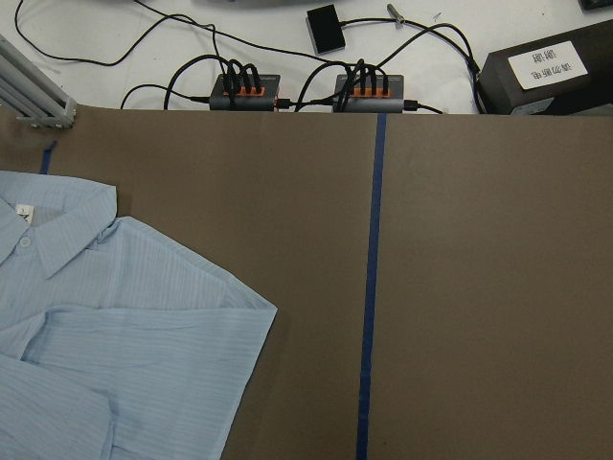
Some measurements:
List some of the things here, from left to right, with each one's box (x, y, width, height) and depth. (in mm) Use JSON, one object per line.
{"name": "light blue striped shirt", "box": [0, 172, 276, 288], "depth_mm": 467}
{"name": "black cable", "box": [225, 58, 19, 52], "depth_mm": 601}
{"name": "black cable", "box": [275, 98, 58, 11], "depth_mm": 625}
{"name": "black cable", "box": [291, 93, 47, 19], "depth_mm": 611}
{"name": "small black box", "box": [306, 5, 40, 49], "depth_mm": 658}
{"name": "black cable", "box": [336, 58, 30, 54], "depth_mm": 557}
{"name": "black cable", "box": [340, 17, 145, 97], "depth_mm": 618}
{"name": "black cable", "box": [360, 64, 17, 32], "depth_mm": 563}
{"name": "black power supply box", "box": [478, 20, 135, 95], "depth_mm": 529}

